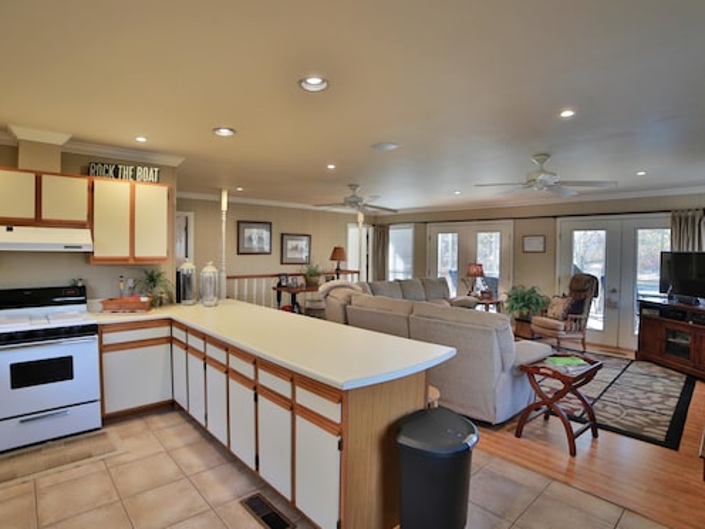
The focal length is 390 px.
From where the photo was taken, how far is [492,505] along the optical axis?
243cm

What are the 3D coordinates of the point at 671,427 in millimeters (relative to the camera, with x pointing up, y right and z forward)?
(-1463, 2854, 3650)

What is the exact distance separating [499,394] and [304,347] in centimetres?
197

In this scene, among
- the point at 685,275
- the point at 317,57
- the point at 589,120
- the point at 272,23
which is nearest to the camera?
the point at 272,23

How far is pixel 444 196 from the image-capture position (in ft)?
23.4

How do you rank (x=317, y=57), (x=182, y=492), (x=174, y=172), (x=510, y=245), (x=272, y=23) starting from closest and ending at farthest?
(x=272, y=23) → (x=317, y=57) → (x=182, y=492) → (x=174, y=172) → (x=510, y=245)

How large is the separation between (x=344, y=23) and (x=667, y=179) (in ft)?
18.3

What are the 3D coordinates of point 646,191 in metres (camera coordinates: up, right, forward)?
(1.11, 4.43, 6.14)

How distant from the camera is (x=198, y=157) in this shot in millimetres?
4205

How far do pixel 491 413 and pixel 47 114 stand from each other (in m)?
4.22

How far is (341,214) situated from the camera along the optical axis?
971cm

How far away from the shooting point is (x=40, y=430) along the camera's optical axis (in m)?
2.92

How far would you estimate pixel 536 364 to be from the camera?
3.51 metres

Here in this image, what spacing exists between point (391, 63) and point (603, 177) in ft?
14.4

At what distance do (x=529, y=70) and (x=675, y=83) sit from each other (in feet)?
2.98

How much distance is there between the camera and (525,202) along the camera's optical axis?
7527 mm

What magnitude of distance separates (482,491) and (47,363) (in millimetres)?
3288

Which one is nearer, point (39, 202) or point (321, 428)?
point (321, 428)

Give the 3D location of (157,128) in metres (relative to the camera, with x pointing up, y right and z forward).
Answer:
(1.12, -1.62, 3.15)

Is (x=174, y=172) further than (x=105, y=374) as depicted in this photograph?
Yes

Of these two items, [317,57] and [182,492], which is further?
[182,492]

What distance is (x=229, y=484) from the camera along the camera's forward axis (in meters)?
2.55

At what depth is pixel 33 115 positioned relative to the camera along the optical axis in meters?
2.77
